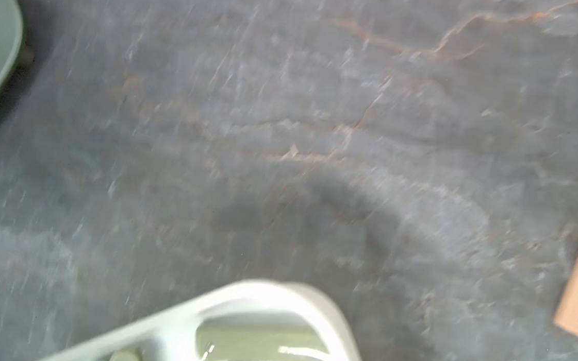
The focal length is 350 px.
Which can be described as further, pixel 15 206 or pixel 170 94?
pixel 15 206

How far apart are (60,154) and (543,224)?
0.362 metres

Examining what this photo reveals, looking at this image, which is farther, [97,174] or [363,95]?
[97,174]

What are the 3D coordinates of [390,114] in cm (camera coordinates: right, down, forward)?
(6.9, -4.2, 22.4)

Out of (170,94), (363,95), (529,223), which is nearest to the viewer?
(529,223)

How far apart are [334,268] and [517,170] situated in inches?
5.07

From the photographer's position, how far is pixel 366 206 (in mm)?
224

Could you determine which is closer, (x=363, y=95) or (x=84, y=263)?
(x=363, y=95)

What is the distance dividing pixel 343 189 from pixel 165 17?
19.8cm

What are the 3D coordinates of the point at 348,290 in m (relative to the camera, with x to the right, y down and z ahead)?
(0.040, 0.066, 0.223)

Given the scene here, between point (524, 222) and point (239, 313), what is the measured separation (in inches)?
7.56

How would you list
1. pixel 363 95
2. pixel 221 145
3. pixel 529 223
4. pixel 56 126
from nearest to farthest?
pixel 529 223
pixel 363 95
pixel 221 145
pixel 56 126

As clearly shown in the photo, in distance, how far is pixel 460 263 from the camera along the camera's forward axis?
0.658 feet

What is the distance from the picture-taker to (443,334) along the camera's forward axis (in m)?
0.201

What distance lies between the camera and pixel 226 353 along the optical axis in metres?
0.238

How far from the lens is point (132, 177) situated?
28.9 centimetres

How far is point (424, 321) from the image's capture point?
0.205 meters

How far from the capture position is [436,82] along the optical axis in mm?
215

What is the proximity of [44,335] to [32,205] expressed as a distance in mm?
96

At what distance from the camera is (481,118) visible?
203 millimetres

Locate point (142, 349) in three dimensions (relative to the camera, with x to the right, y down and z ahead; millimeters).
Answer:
(-100, 111, 270)

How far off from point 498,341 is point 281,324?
135 millimetres

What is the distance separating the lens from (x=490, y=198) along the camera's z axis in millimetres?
198
